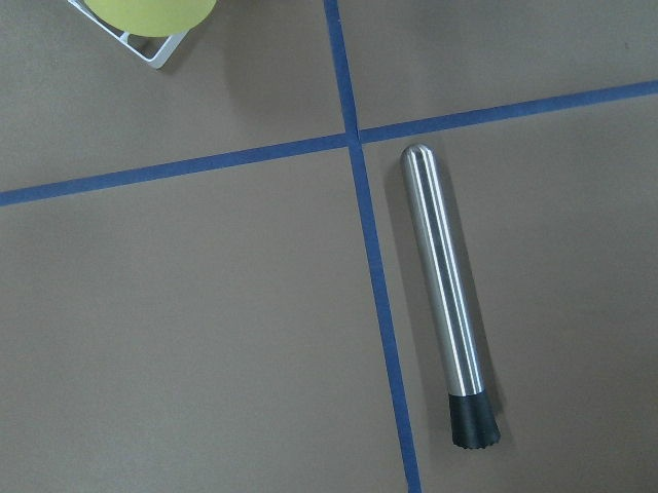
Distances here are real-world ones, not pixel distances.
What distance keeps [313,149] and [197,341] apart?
0.160 metres

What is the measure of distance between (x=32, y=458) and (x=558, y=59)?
1.558 ft

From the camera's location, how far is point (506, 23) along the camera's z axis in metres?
0.341

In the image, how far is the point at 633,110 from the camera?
1.123ft

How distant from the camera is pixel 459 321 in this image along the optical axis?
1.069 feet

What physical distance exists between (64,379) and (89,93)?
0.205m

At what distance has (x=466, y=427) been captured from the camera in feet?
1.068

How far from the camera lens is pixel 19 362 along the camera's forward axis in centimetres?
34.1

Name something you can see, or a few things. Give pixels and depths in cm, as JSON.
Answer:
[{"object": "black-tipped steel rod", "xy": [445, 299], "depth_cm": 32.6}]

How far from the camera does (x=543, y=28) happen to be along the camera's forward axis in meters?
0.341

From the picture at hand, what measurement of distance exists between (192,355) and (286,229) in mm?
113

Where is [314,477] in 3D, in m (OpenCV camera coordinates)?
(-0.011, 0.164, 0.344)

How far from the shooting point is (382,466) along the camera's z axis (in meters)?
0.344

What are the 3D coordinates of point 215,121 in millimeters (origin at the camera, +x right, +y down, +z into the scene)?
(-81, -91, 340)

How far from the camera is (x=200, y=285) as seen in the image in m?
0.342
